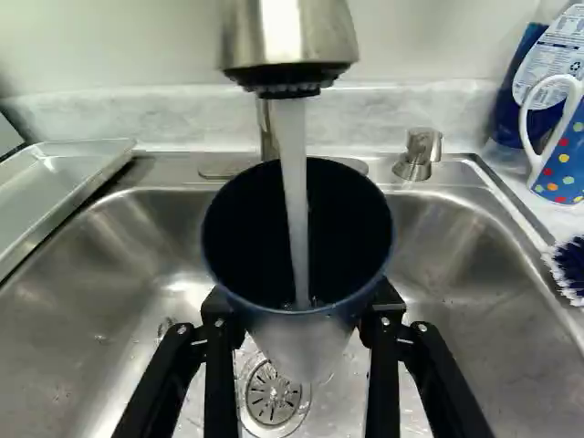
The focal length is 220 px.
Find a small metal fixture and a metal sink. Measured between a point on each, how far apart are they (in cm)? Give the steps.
Small metal fixture: pixel (420, 155), depth ≈ 28.8 cm
Metal sink: pixel (101, 265), depth ≈ 30.7 cm
Offset in the image plane ≈ 46.8 cm
Depth offset = 30.7 - 28.8 = 1.9 cm
Distance = √(offset in the image plane² + depth offset²) = √(46.8² + 1.9²) = 46.8 cm
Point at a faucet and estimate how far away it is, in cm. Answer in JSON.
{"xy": [292, 37], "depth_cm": 6.4}
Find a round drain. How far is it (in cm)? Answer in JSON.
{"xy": [272, 397], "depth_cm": 32.1}
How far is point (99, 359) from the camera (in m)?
0.308
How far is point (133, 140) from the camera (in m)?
0.363
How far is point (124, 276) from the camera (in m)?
0.341
